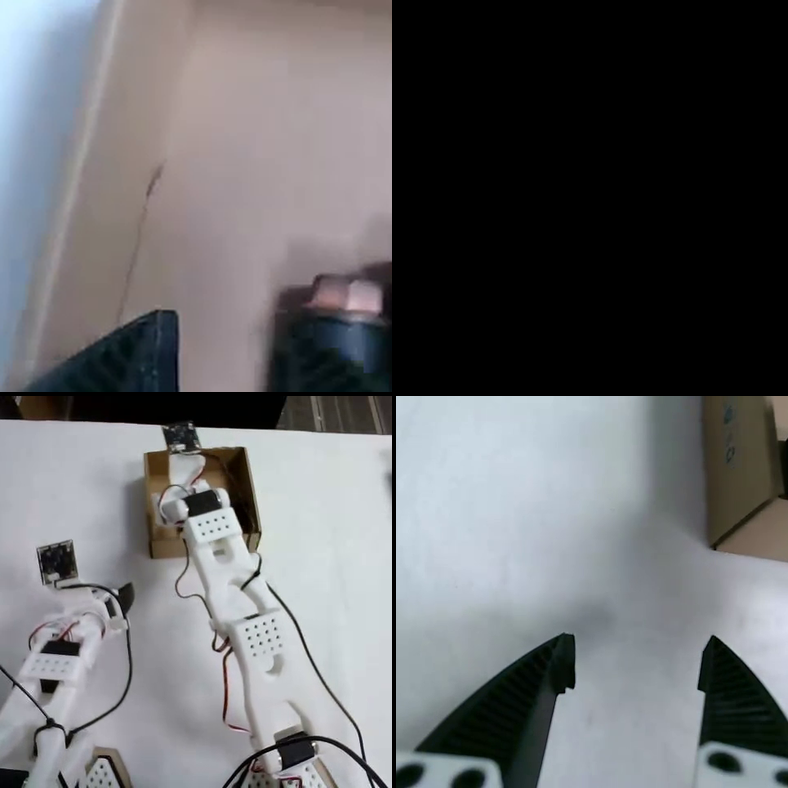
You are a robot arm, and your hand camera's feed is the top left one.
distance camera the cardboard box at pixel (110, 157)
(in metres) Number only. 0.141
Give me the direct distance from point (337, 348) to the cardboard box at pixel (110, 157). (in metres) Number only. 0.058
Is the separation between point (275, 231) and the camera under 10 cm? No
